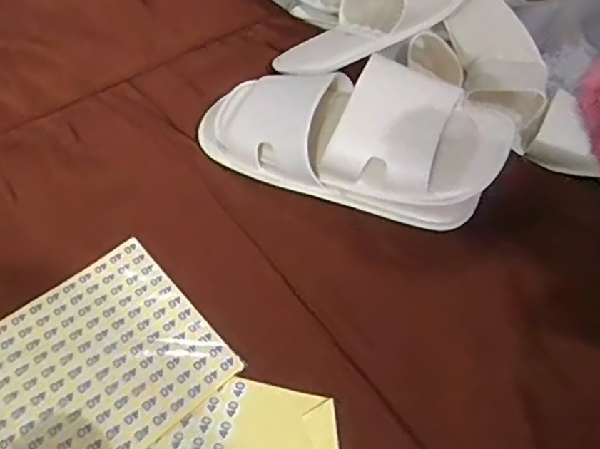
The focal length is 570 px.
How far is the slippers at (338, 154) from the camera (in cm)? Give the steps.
Opposite edges: (224, 94), (499, 175)
Actual size ≈ 25.8 cm
Size in pixels = √((499 - 224)² + (175 - 94)²) = 287 px
Depth = focal length · actual size / size in pixels = 570 · 25.8 / 287 = 51.2 cm
